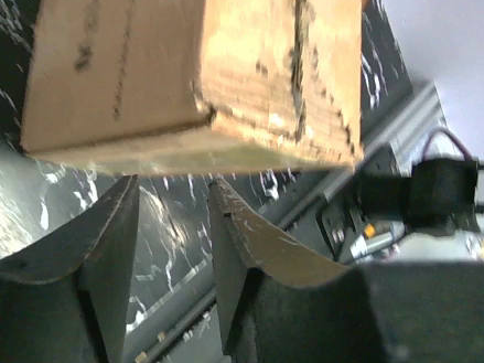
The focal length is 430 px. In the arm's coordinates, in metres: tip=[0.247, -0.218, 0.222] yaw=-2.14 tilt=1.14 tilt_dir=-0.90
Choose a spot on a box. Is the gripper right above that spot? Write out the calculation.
Box: at (196, 40)
Spot straight below the gripper: (6, 192)
Error right in the image ≈ 0.008 m
Error up in the image ≈ 0.054 m
Image right, in the arm's axes = (cos(yaw), sin(yaw)) = (cos(-2.14), sin(-2.14)) = (-0.539, -0.842)
Image up, in the arm's axes = (-sin(yaw), cos(yaw)) = (0.842, -0.539)
Move = error right × image right + error up × image up = 0.008 × (-0.539, -0.842) + 0.054 × (0.842, -0.539) = (0.041, -0.036) m
Target = tip + move = (0.247, -0.218) + (0.041, -0.036) = (0.288, -0.254) m
Length of the move = √(0.041² + (-0.036)²) = 0.055 m
Lined up (within 0.02 m)? 0.055 ≥ 0.02, so no
